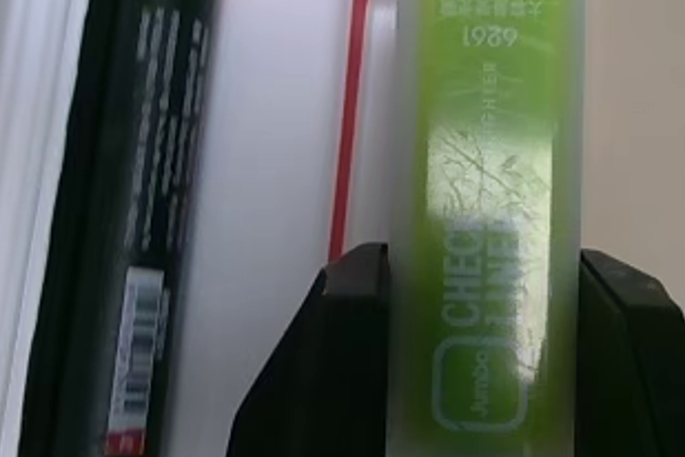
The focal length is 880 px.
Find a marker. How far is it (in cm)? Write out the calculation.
Pixel: (114, 395)
Opposite edges: (96, 154), (193, 167)
Span in pixels = √((193 − 96)² + (167 − 154)²) = 98 px
Real span ≈ 1.6 cm
Depth = focal length × real span / span in pixels = 880 × 1.6 / 98 = 14.4 cm
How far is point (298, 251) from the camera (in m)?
0.150
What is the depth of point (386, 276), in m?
0.108
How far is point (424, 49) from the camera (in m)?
0.110
